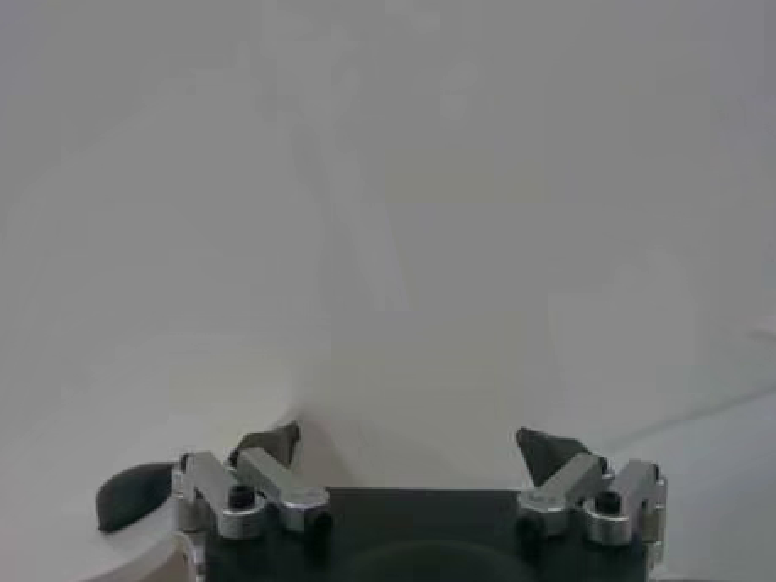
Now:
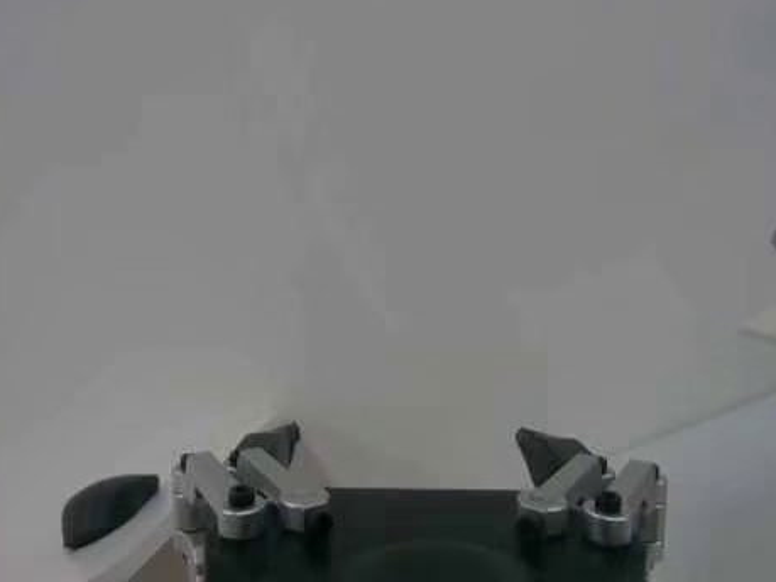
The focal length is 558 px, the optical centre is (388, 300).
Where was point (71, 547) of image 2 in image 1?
[105, 530]
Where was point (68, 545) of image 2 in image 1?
[102, 529]
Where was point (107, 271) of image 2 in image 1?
[130, 266]
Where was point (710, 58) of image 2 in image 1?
[722, 62]
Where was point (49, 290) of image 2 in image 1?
[73, 284]
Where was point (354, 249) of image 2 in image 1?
[371, 246]
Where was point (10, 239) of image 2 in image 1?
[36, 234]
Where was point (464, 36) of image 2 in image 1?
[481, 39]
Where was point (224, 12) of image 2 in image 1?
[246, 14]
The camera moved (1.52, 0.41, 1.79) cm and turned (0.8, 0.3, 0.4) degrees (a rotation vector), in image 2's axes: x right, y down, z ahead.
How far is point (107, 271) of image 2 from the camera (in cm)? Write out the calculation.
In image 1: (130, 266)
Lens distortion: small
Corrected for the turn = (130, 266) rotated by (-0.8, -0.3, -0.4) degrees = (126, 276)
Shift in x = 126 − 107 = 19 px
Pixels from centre = 126 − 388 = -262 px
Depth = (focal length × move right − pixels from centre × move ahead) / shift = (558 × 1.52 − (-262) × 1.79) / 19 = (848.16 − (-468.98)) / 19 = 1317.14 / 19 = 69.3 cm
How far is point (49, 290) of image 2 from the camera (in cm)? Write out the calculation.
In image 1: (73, 284)
Lens distortion: small
Corrected for the turn = (73, 284) rotated by (-0.8, -0.3, -0.4) degrees = (69, 294)
Shift in x = 69 − 49 = 20 px
Pixels from centre = 69 − 388 = -319 px
Depth = (focal length × move right − pixels from centre × move ahead) / shift = (558 × 1.52 − (-319) × 1.79) / 20 = (848.16 − (-571.01)) / 20 = 1419.17 / 20 = 71.0 cm
